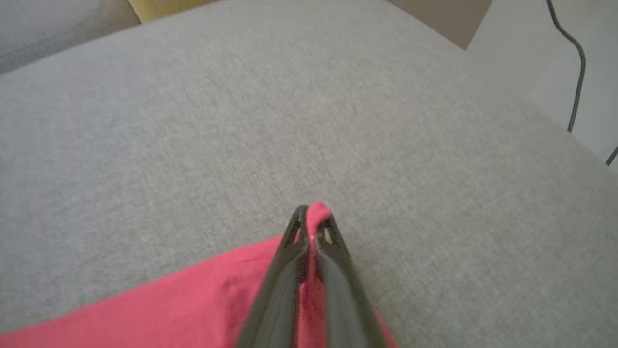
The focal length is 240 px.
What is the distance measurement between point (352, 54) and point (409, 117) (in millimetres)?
76

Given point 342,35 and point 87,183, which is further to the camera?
point 342,35

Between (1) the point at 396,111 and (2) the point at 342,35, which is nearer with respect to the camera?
(1) the point at 396,111

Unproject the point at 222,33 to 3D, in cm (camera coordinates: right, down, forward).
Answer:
(-7.7, -14.1, 20.7)

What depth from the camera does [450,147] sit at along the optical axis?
0.489 feet

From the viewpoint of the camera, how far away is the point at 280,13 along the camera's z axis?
0.749ft

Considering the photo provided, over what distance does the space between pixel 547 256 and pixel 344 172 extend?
0.380 feet

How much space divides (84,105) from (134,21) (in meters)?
0.337

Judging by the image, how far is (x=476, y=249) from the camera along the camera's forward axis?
12.1cm

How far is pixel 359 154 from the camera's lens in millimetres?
143

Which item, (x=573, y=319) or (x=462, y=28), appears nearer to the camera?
(x=573, y=319)

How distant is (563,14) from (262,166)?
542mm

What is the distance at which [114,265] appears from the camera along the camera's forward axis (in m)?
0.111

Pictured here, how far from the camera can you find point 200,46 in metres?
0.196

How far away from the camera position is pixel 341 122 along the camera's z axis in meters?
0.155

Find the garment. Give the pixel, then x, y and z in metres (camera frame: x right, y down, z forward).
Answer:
(193, 299), at (-0.051, 0.047, 0.104)

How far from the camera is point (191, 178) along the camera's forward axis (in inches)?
5.25

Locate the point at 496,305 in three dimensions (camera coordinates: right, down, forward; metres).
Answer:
(0.089, 0.053, 0.110)
